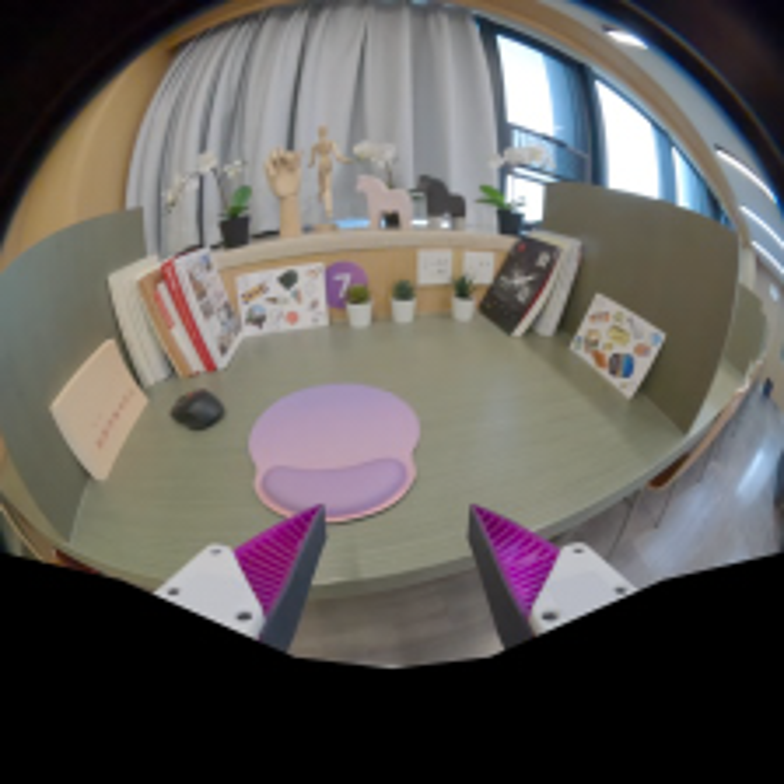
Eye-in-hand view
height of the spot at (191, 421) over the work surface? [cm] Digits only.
1.6

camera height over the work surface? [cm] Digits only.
27.8

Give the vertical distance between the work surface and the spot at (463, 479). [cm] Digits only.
0.0

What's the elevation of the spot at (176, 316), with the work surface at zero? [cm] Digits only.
13.1

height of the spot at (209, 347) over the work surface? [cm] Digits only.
5.4

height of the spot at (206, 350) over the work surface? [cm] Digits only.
4.9

